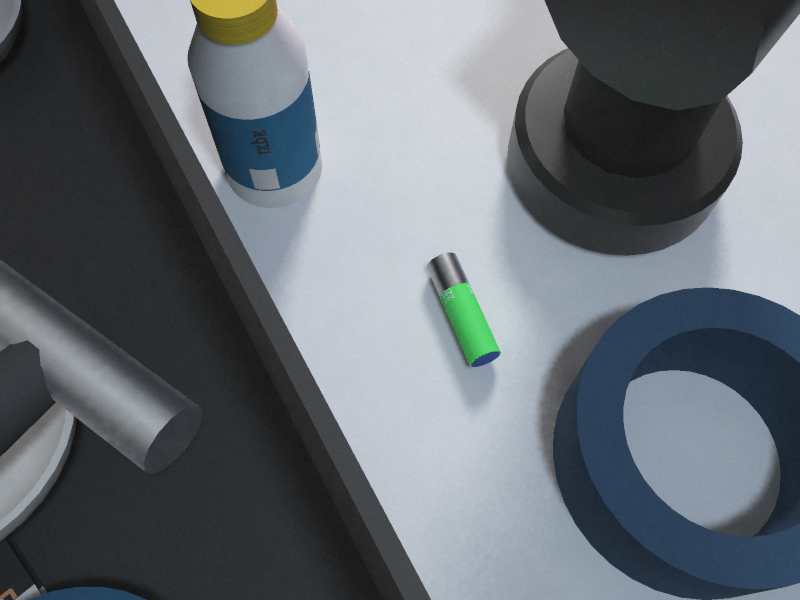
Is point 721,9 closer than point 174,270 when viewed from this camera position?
Yes

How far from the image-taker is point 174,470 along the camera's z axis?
32.6cm

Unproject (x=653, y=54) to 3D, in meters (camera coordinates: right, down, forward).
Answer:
(0.083, -0.080, 0.264)

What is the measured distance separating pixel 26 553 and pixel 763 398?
29.8cm

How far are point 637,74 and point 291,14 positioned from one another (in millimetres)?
219

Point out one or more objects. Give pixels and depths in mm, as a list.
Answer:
- bottle (256,99): 308 mm

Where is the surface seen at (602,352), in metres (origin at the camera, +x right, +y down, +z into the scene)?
(0.075, 0.019, 0.300)

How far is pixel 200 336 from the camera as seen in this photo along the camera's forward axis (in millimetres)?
350

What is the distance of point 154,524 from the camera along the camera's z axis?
12.50 inches

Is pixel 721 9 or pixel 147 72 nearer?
pixel 147 72

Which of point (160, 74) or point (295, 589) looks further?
point (160, 74)

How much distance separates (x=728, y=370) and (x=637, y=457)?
0.171 feet

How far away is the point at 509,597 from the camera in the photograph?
0.31 metres

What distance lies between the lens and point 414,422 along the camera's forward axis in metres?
0.34

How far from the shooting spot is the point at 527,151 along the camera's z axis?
35.4 cm

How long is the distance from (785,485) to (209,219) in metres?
0.26

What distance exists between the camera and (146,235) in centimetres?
37.0

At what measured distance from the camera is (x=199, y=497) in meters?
0.32
